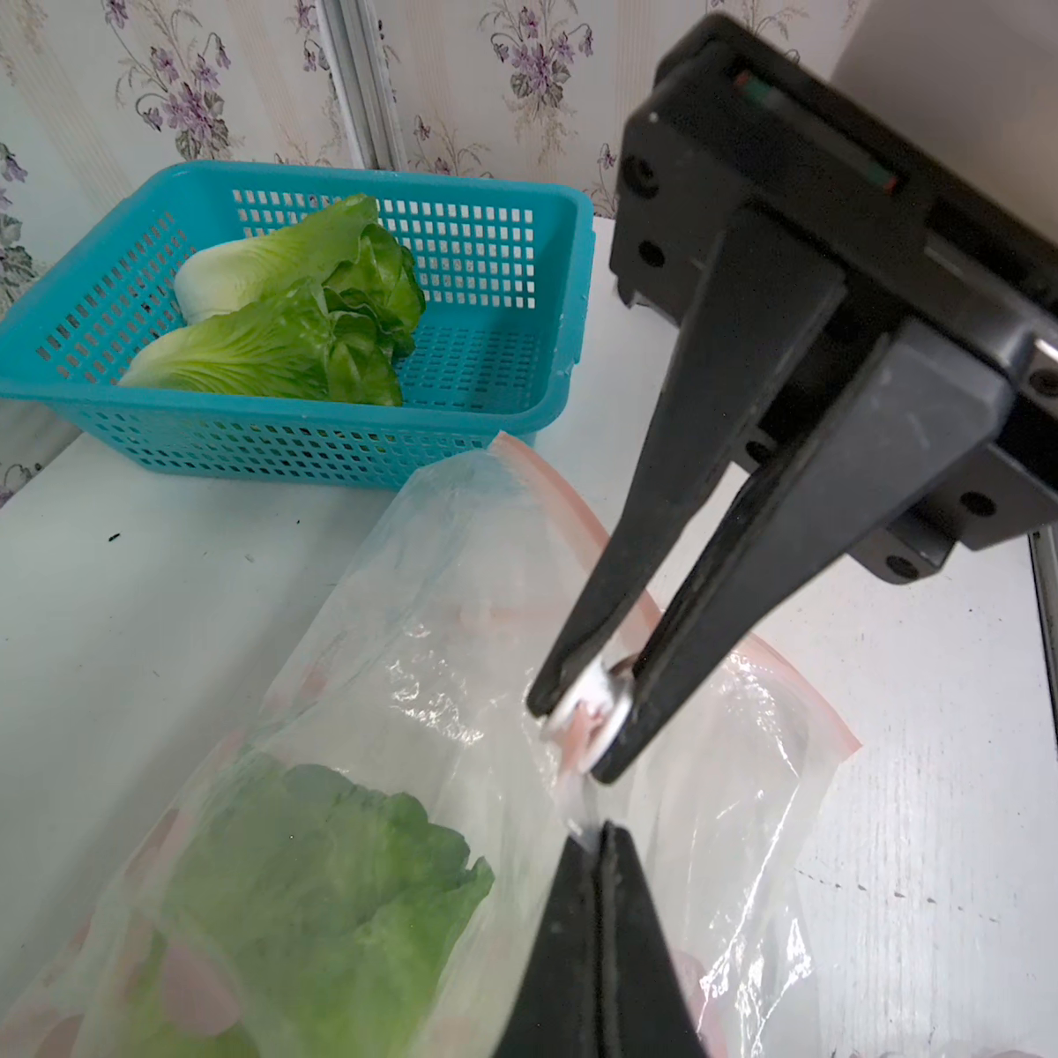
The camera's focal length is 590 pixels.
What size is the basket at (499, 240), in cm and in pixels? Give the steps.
Physical size ≈ 36.2 cm
Opposite edges: (14, 305), (581, 342)
Size in the image = √((581 − 14)² + (342 − 305)²) = 568 px
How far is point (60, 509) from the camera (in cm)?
41.7
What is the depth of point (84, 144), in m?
0.46
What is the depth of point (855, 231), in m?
0.09
